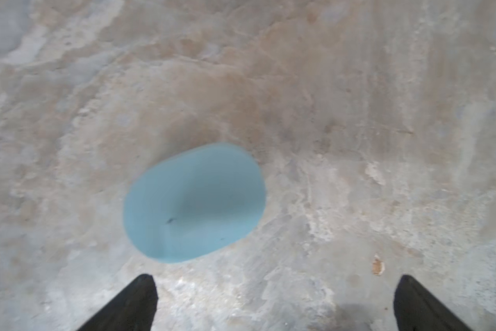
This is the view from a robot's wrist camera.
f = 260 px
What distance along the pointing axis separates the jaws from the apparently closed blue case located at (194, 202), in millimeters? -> I'd say 23 mm.
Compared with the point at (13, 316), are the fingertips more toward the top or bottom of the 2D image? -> The fingertips are nearer the top of the 2D image than the point at (13, 316).
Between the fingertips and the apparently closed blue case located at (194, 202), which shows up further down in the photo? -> In the photo, the fingertips appear further down.
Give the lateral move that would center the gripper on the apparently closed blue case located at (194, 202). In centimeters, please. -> Estimate: 2.9 cm left.
